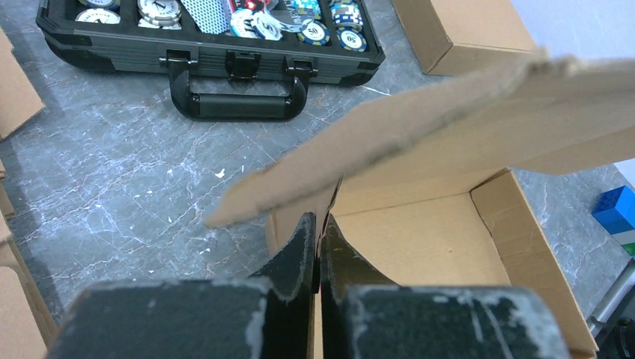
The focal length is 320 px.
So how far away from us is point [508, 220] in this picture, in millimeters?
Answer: 363mm
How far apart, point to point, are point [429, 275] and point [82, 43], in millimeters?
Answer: 390mm
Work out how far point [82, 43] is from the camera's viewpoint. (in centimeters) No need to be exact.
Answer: 28cm
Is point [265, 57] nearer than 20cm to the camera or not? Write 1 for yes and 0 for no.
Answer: 0
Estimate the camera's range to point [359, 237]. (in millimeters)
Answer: 330mm
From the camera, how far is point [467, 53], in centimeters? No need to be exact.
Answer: 45cm
